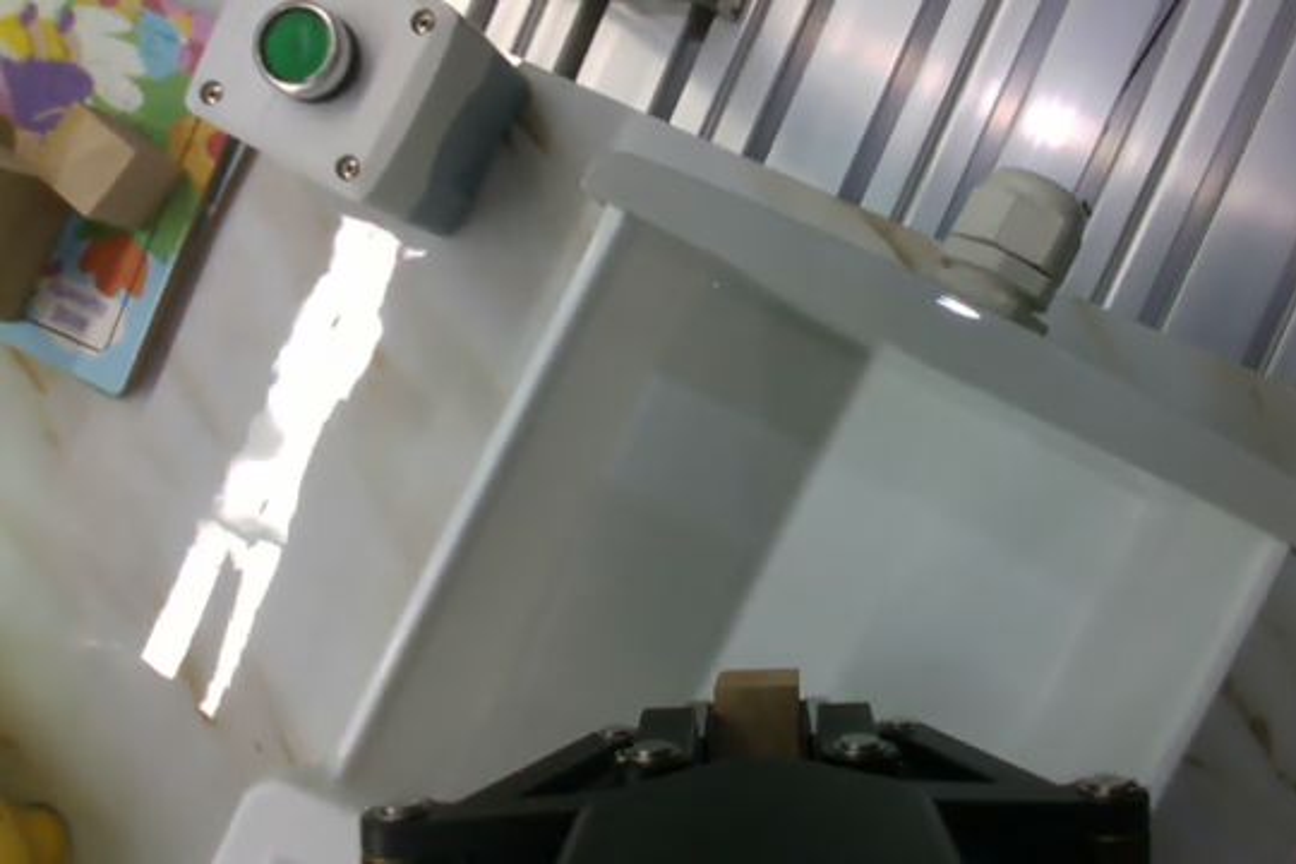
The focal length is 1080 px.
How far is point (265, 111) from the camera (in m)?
0.347
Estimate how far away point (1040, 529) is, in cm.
29.0
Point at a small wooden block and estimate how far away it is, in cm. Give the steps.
Position in the image: (104, 166)
Opposite edges: (76, 211), (136, 129)
Span in pixels = sqrt((136 - 76)^2 + (211 - 129)^2) = 102 px
Real span ≈ 3.6 cm
Depth = focal length * real span / span in pixels = 1080 * 3.6 / 102 = 38.1 cm
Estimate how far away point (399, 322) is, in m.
0.418
